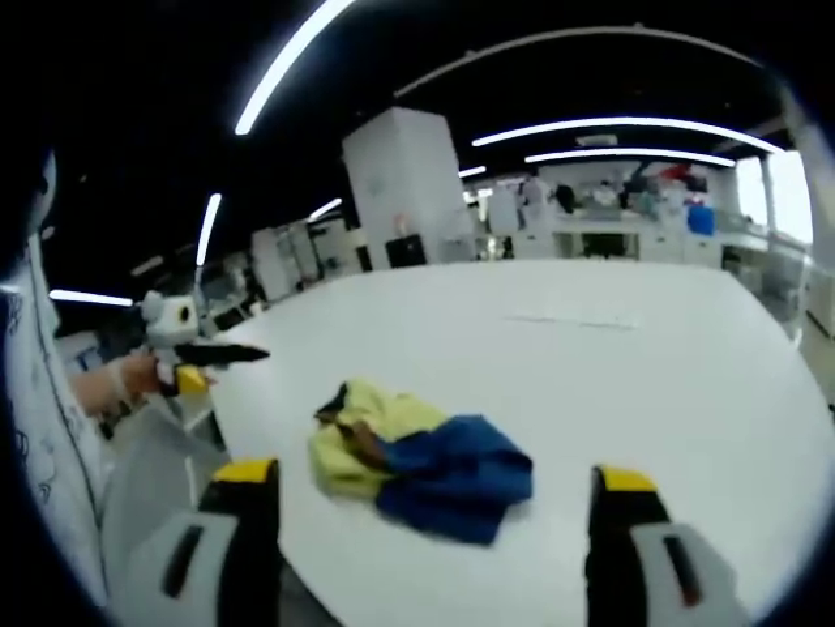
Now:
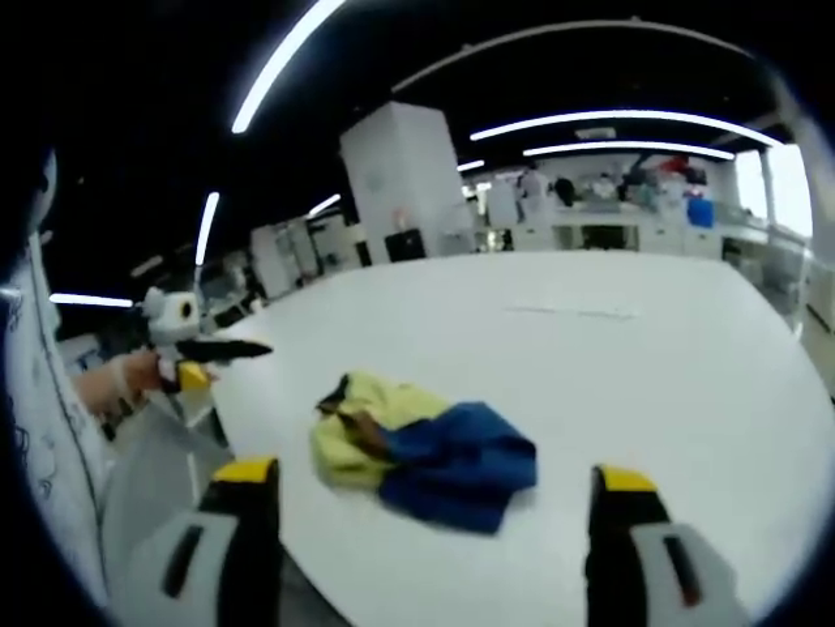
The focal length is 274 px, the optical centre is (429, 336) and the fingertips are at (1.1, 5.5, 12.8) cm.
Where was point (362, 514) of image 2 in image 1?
[359, 523]
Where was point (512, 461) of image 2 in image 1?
[508, 475]
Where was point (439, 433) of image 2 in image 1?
[436, 445]
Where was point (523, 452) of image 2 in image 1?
[520, 466]
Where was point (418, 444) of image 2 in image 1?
[415, 456]
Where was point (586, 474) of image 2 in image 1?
[586, 476]
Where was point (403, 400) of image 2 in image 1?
[401, 411]
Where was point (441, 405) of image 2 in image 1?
[439, 417]
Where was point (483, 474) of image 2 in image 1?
[480, 487]
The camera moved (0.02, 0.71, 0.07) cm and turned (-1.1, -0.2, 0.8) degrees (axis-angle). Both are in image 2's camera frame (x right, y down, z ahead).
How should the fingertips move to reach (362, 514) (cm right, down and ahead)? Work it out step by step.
In image 1: (359, 523)
Lens distortion: too large to triangulate
Depth ~ 22.0 cm
Right of the camera ~ -6.5 cm
Down from the camera ~ 17.2 cm
Offset = (right, down, depth) - fingertips = (-6.5, 17.2, 22.0) - (1.1, 5.5, 12.8) = (-7.6, 11.7, 9.2) cm
Between the fingers? no
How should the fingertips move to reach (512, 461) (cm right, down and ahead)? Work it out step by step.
In image 1: (508, 475)
Lens distortion: too large to triangulate
Depth ~ 20.8 cm
Right of the camera ~ 7.0 cm
Down from the camera ~ 10.6 cm
Offset = (right, down, depth) - fingertips = (7.0, 10.6, 20.8) - (1.1, 5.5, 12.8) = (5.9, 5.1, 8.0) cm
Between the fingers? no
